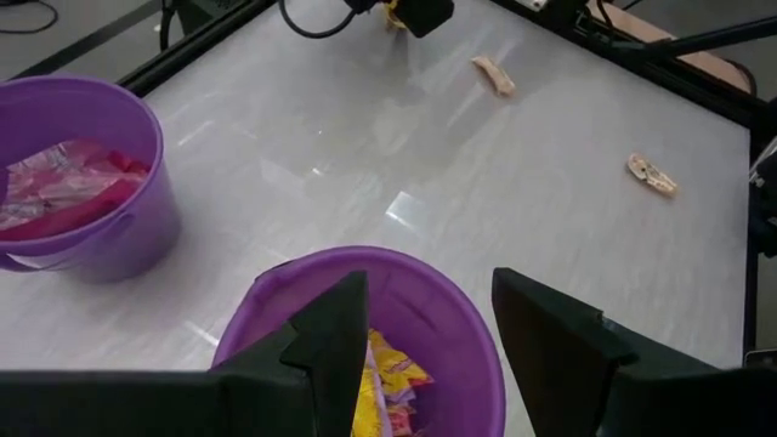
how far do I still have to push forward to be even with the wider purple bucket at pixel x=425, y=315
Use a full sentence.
The forward offset of the wider purple bucket at pixel x=425, y=315 from the gripper's fingertips along the approach axis is 5.8 in.

